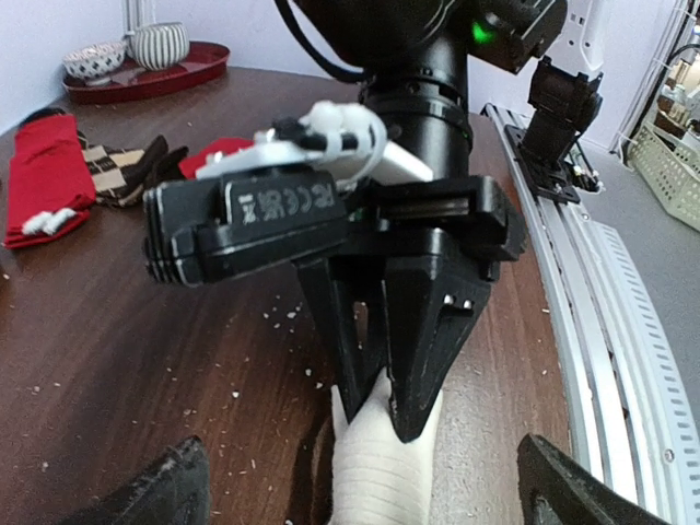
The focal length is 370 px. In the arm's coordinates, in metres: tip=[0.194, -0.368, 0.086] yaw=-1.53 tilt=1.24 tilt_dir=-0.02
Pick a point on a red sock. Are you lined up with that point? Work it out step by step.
Red sock: at (51, 188)
Spot straight below the gripper: (347, 490)
Gap right in the picture: about -0.259 m
Gap up in the picture: about 0.183 m
Picture right, in the arm's axes = (cos(yaw), sin(yaw)) = (cos(-1.53), sin(-1.53)) = (0.041, -0.999)
Picture up, in the arm's axes = (-sin(yaw), cos(yaw)) = (0.999, 0.041)
Move = gap right * picture right + gap up * picture up = -0.259 * (0.041, -0.999) + 0.183 * (0.999, 0.041) = (0.172, 0.266) m
New position = tip + move = (0.194, -0.368) + (0.172, 0.266) = (0.366, -0.102) m
Length of the move = sqrt(0.172^2 + 0.266^2) = 0.317 m
Lined up (within 0.02 m)? 0.317 >= 0.02, so no
